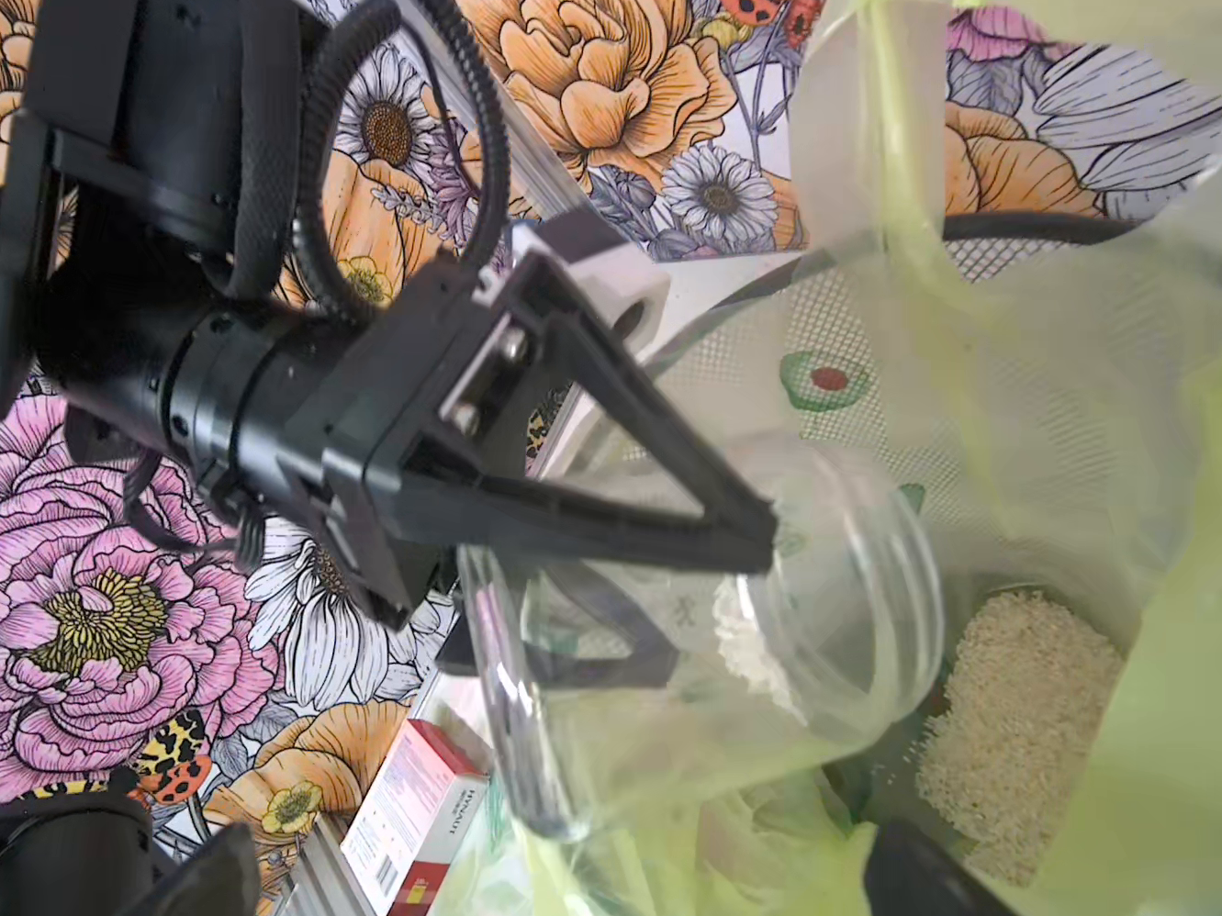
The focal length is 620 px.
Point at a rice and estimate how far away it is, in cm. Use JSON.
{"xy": [1034, 677], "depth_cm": 33.4}
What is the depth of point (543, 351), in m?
0.138
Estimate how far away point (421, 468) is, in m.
0.119
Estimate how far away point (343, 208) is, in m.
0.586
